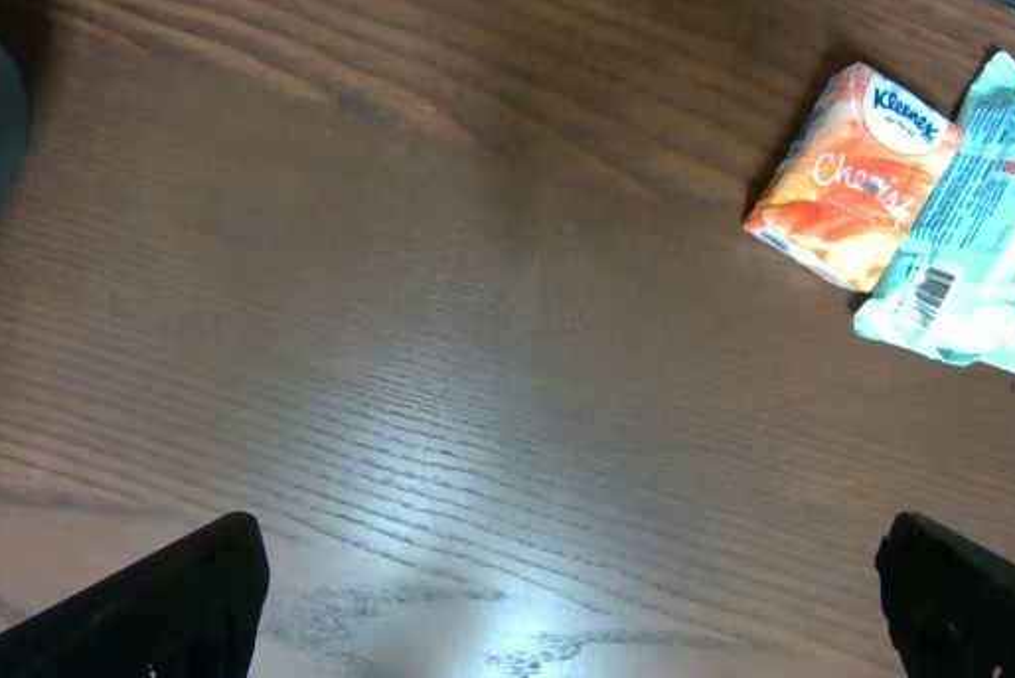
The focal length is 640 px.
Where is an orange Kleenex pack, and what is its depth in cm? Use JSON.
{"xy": [871, 153], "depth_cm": 24.0}
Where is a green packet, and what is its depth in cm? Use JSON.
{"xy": [968, 305], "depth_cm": 24.8}
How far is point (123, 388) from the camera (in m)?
0.257
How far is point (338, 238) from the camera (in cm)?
25.9
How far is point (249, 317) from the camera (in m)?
0.259
